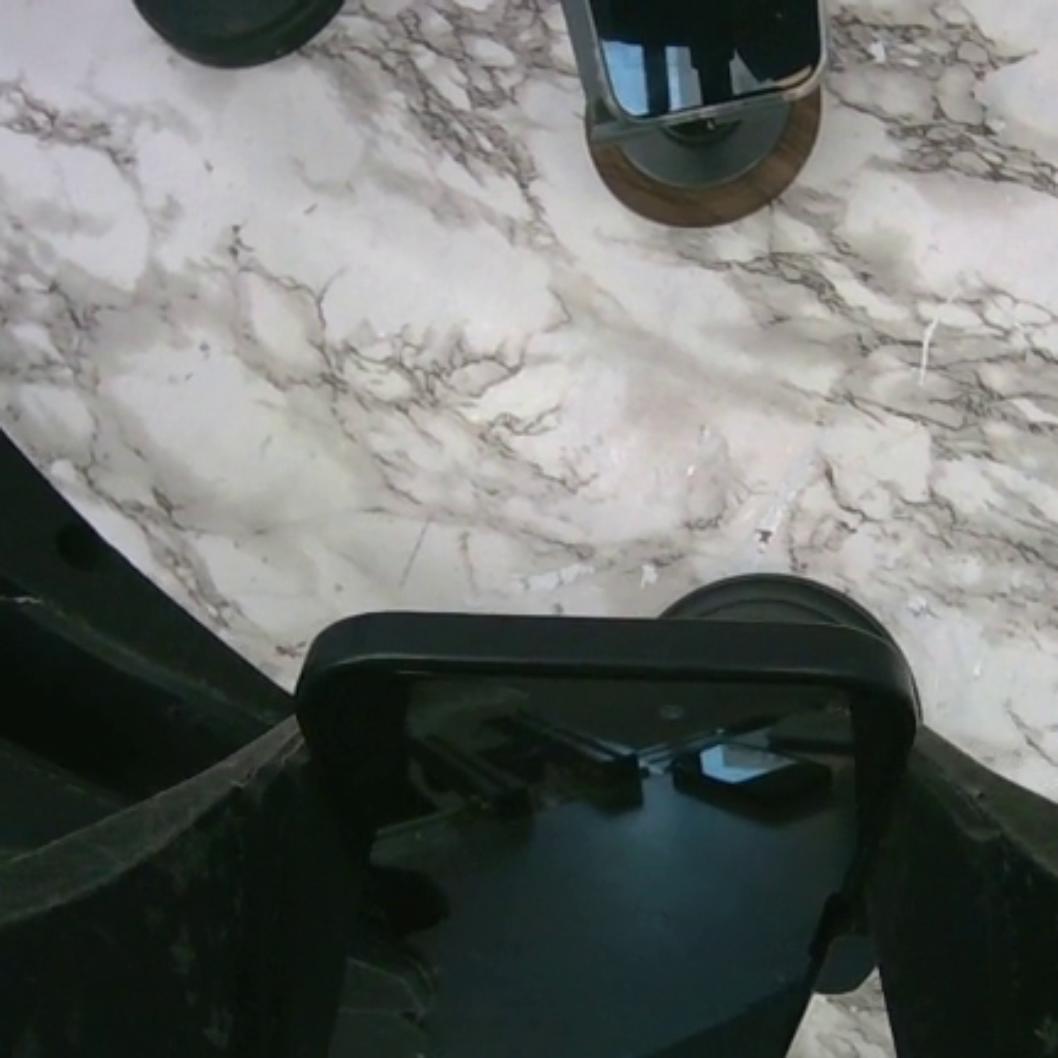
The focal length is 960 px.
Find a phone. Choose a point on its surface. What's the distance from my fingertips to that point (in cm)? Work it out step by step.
Where the fingertips would meet: at (608, 721), depth ≈ 14.9 cm
Phone: at (679, 60), depth ≈ 30.6 cm
Ahead = object depth - fingertip depth = 30.6 - 14.9 = 15.7 cm
Right of the fingertips ≈ 1.6 cm
Down from the fingertips ≈ -19.1 cm
Distance = √(ahead² + right² + down²) = √(15.7² + 1.6² + (-19.1)²) = 24.8 cm
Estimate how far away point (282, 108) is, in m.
0.416
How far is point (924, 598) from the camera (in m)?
0.355
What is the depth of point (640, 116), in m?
0.320
